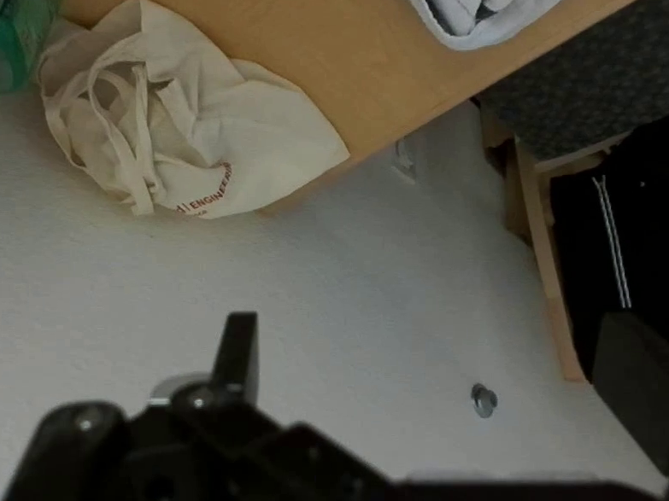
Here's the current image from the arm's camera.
The point at x=318, y=338 is how far from the camera?
=> 90.9cm
Is the point at x=433, y=242 located more distant from the camera compared to the table at pixel x=302, y=24? True or false?
=> true
Which is closest to the camera between the point at x=559, y=105 and the point at x=20, y=163?
=> the point at x=20, y=163
Tell me how far into the scene the point at x=134, y=131 sits, measured from the camera.
=> 62.3cm
camera to the point at x=388, y=276 distance pls
=> 108.4cm
distance camera the point at x=434, y=195
=> 128.1cm
